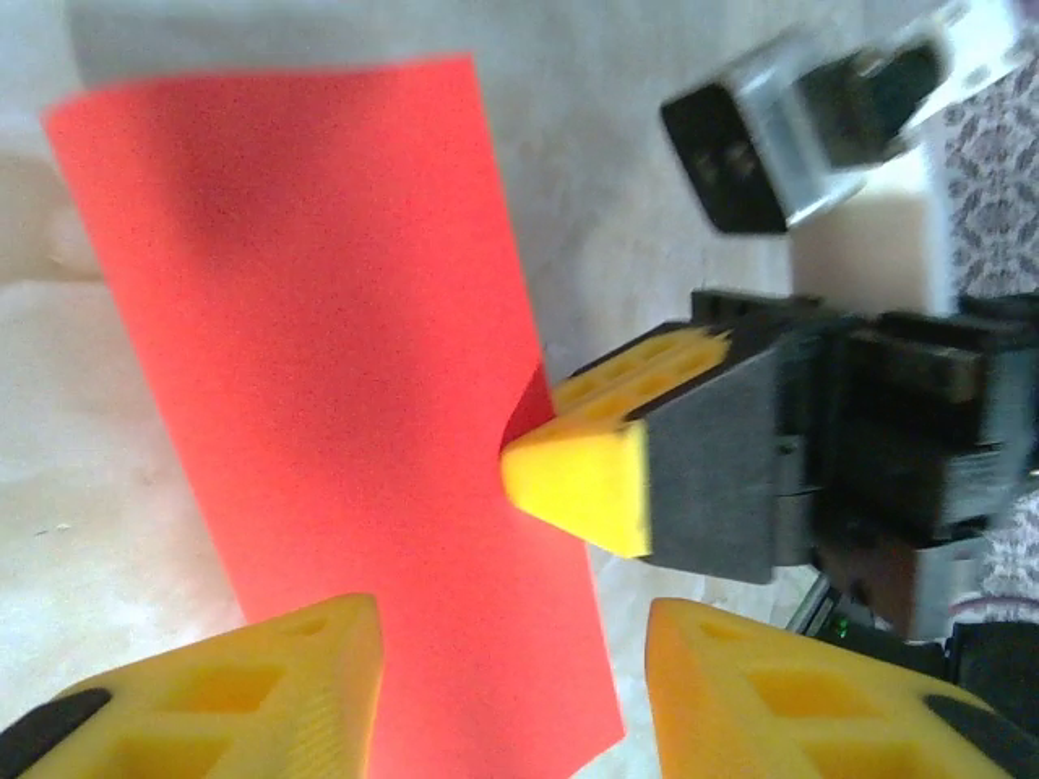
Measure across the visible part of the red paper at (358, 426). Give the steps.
True size ≈ 8.5 cm
Opposite edges: (185, 468), (544, 383)
Apparent size = √((544 − 185)² + (468 − 383)²) = 369 px
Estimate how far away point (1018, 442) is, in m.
0.13
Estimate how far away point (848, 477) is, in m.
0.15
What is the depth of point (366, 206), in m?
0.14
